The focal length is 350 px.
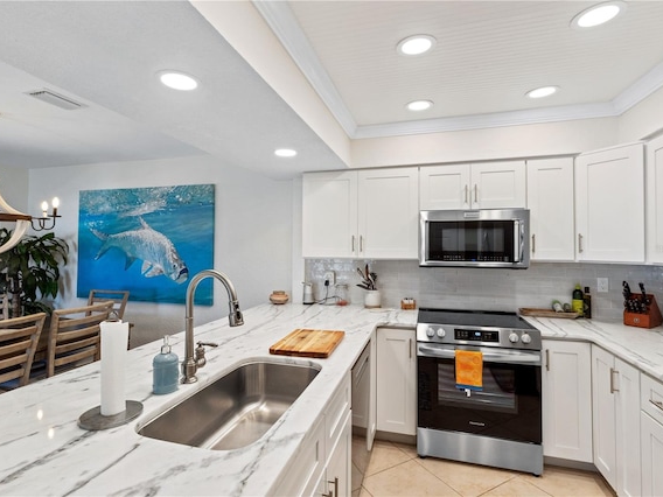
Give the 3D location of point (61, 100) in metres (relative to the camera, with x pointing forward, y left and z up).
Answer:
(2.41, 1.92, 1.05)

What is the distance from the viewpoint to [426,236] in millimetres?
2682

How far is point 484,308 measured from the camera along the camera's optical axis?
2911 millimetres

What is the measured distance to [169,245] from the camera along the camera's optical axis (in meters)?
3.79

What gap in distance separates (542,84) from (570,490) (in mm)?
2494

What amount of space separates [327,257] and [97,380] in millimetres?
1944

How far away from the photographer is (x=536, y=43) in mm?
1766

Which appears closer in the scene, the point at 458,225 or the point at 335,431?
the point at 335,431

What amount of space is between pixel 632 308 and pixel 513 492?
1.47 meters

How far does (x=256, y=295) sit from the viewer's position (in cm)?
358

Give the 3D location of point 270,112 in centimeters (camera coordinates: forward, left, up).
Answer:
(177, 31, 70)

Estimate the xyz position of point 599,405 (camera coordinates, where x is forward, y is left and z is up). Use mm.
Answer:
(2146, -1627, -954)

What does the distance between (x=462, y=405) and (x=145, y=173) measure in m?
3.92

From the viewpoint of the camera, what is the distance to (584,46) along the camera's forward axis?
70.2 inches

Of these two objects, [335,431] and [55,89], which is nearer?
[335,431]

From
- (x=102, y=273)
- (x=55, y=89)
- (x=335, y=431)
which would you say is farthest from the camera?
(x=102, y=273)

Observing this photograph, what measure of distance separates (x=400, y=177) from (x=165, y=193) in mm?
2616

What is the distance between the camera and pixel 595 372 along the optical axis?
216cm

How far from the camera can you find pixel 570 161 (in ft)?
8.32

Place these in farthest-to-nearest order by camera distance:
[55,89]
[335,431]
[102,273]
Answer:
[102,273] → [55,89] → [335,431]

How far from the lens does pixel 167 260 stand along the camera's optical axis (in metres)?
3.80

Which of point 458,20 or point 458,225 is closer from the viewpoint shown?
point 458,20

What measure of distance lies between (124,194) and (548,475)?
4.69 meters
